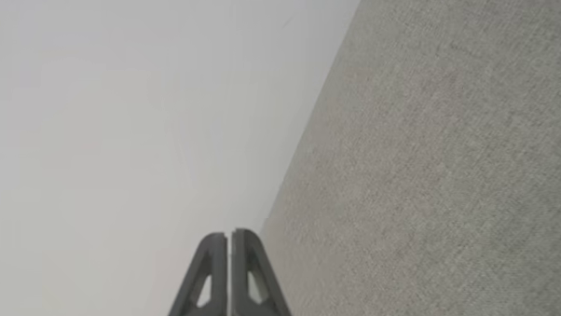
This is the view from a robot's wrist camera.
### Depth of the point at (x=307, y=85) from the viewer?
A) 371 mm B) 629 mm C) 1064 mm
B) 629 mm

### closest to cam between the point at (x=37, y=127) and the point at (x=402, y=192)?
A) the point at (x=402, y=192) B) the point at (x=37, y=127)
A) the point at (x=402, y=192)

### Find the depth of the point at (x=218, y=79).
A) 377 mm B) 1516 mm C) 599 mm D) 953 mm
C) 599 mm

### Where along the depth axis is the point at (x=42, y=18), counting from the camera?
A) 488 mm B) 277 mm C) 861 mm D) 1517 mm
A) 488 mm

### Please estimate how far the point at (x=42, y=18) lies from the point at (x=522, y=130).
A) 487 mm B) 974 mm
A) 487 mm

### What's the depth to the point at (x=522, y=130)?
A) 70 mm B) 99 mm C) 139 mm D) 195 mm
D) 195 mm

### In the actual world, the point at (x=37, y=127) is how far from the point at (x=307, y=85)?
A) 3085 mm B) 350 mm C) 724 mm D) 1494 mm
B) 350 mm

